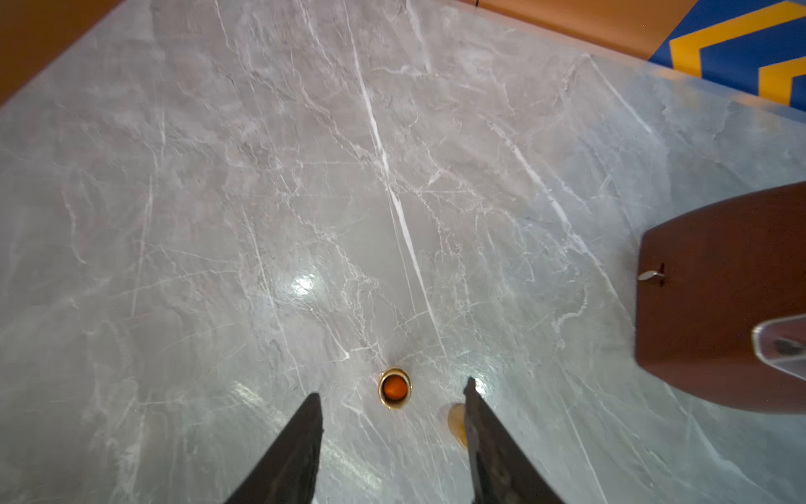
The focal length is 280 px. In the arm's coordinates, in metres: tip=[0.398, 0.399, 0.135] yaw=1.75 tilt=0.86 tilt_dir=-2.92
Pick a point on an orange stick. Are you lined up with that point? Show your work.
Orange stick: pixel (395, 387)
Going straight down, the gripper lands at: (400, 396)
Offset right in the image ≈ -0.003 m
Offset up in the image ≈ 0.004 m
Image right, in the arm's axes = (cos(yaw), sin(yaw)) = (cos(1.75), sin(1.75)) = (-0.178, 0.984)
Image up, in the arm's axes = (-sin(yaw), cos(yaw)) = (-0.984, -0.178)
Move = offset right × image right + offset up × image up = -0.003 × (-0.178, 0.984) + 0.004 × (-0.984, -0.178) = (-0.003, -0.004) m
Target = tip + move = (0.398, 0.399) + (-0.003, -0.004) = (0.395, 0.395) m
Distance to move = √((-0.003)² + (-0.004)²) = 0.005 m
Lined up (within 0.02 m)? 0.005 < 0.02, so yes
